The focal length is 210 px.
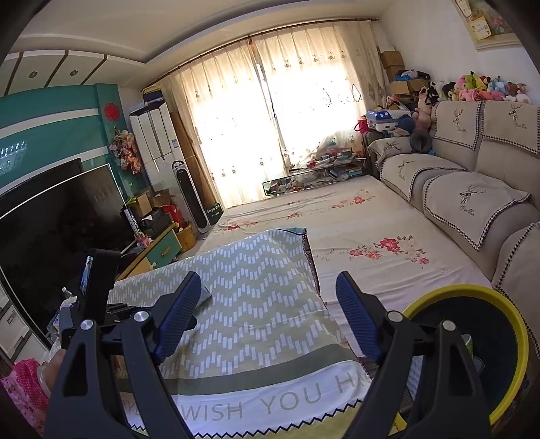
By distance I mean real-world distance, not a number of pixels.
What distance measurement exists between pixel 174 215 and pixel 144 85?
212.0 centimetres

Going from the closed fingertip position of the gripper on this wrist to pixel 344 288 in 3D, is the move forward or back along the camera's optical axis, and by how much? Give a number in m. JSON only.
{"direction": "back", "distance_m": 0.027}

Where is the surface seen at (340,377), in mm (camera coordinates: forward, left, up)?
(140, -66, -142)

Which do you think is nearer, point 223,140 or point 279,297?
point 279,297

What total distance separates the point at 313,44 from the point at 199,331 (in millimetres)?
2971

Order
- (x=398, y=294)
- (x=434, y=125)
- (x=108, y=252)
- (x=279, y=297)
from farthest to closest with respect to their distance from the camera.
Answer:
(x=434, y=125) → (x=398, y=294) → (x=279, y=297) → (x=108, y=252)

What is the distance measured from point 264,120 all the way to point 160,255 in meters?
1.994

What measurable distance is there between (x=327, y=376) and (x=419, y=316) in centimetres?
16.6

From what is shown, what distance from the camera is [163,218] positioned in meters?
1.993

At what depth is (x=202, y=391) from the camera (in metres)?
0.155

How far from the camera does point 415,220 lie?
3.681ft

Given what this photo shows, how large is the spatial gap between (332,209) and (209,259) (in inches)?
57.71

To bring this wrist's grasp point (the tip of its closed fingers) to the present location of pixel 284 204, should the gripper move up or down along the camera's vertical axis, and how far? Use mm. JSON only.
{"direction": "up", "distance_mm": 202}

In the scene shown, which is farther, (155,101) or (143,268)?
(155,101)

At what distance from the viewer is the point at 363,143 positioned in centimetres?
226.0

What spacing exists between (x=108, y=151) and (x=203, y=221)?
4.881ft

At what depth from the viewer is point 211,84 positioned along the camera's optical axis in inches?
88.19

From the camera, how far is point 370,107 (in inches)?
85.64

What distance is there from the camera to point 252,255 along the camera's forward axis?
13.64 inches

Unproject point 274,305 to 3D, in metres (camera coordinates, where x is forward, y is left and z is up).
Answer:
(0.250, -0.009, -0.107)

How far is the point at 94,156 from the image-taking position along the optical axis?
1579 mm

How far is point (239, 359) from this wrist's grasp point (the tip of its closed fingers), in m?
0.134

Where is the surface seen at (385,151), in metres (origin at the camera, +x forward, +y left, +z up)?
(1.644, -1.102, 0.651)

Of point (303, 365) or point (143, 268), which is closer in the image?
point (303, 365)

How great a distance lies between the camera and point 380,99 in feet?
6.816

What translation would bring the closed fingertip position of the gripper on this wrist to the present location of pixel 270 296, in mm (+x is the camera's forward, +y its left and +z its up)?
(135, -2, -64)

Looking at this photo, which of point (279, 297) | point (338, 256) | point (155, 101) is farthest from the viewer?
point (155, 101)
